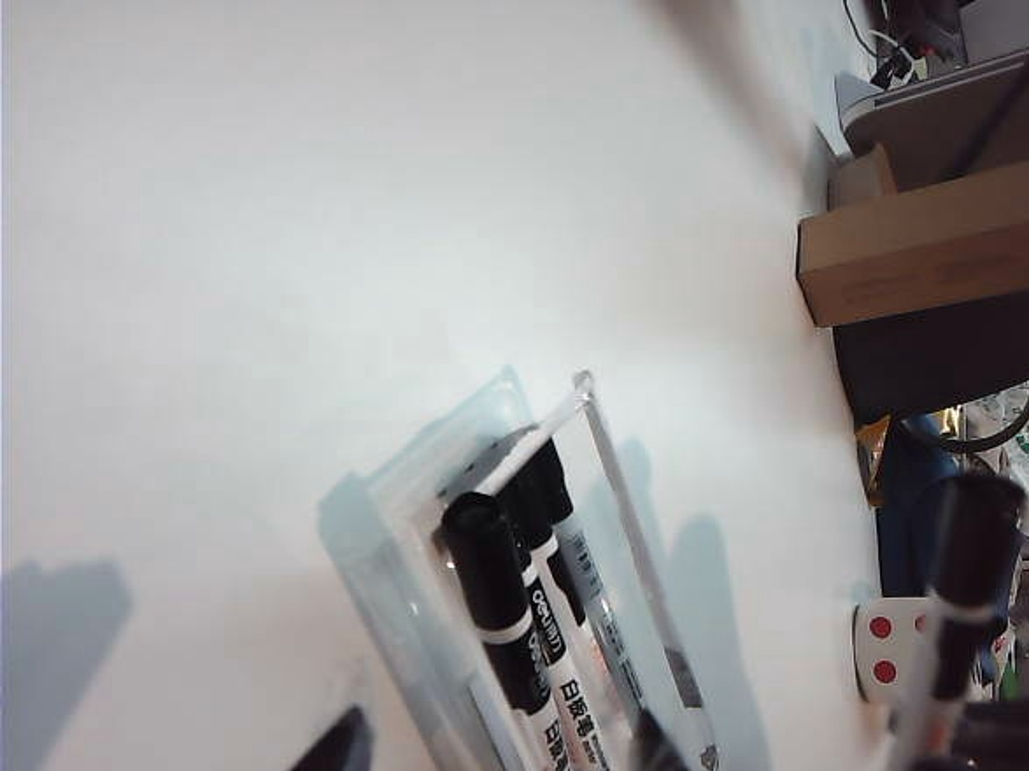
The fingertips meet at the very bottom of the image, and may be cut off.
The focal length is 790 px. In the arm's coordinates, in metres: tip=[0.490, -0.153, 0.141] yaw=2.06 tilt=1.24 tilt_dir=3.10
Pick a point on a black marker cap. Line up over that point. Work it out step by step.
Black marker cap: at (477, 530)
Going straight down, the gripper lands at: (74, 752)
Offset right in the picture ≈ 0.051 m
Offset up in the picture ≈ 0.049 m
Picture right, in the arm's axes = (cos(yaw), sin(yaw)) = (cos(2.06), sin(2.06)) = (-0.470, 0.883)
Picture up, in the arm's axes = (-sin(yaw), cos(yaw)) = (-0.883, -0.470)
Move = offset right × picture right + offset up × picture up = 0.051 × (-0.470, 0.883) + 0.049 × (-0.883, -0.470) = (-0.067, 0.022) m
Goal = tip + move = (0.490, -0.153) + (-0.067, 0.022) = (0.423, -0.131) m
Length of the move = √((-0.067)² + 0.022²) = 0.071 m
Already lined up (within 0.02 m)? 0.071 ≥ 0.02, so no
